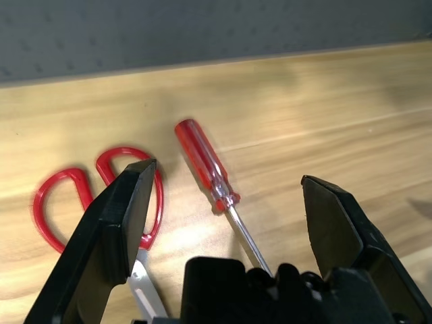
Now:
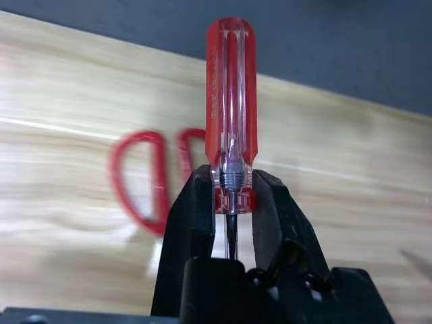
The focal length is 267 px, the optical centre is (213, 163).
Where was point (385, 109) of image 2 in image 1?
[303, 57]
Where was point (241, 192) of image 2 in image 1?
moved
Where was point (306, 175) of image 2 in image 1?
[245, 150]
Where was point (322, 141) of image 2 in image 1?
[250, 111]
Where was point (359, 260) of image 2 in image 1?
hidden
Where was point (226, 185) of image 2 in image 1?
moved
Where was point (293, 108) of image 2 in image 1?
[210, 90]
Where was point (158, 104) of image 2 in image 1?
[69, 137]
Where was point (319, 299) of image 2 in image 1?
on the gripper
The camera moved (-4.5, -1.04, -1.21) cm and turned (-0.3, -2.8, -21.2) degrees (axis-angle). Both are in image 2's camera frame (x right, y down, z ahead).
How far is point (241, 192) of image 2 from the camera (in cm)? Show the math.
In image 1: it moved, so can't triangulate
Estimated depth: about 11.5 cm
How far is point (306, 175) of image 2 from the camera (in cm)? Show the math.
In image 1: (245, 150)
Lens distortion: small
With the camera's turn undone = (245, 150) rotated by (0.3, 2.8, 21.2) degrees = (261, 163)
Parallax in x = 261 - 306 = -45 px
Pixels from centre = 261 - 213 = 48 px
Depth = (focal length * move right - pixels from centre * move ahead) / parallax = (267 * (-4.5) - 48 * (-1.21)) / (-45) = (-1201.5 - (-58.08)) / (-45) = -1143.42 / (-45) = 25.4 cm
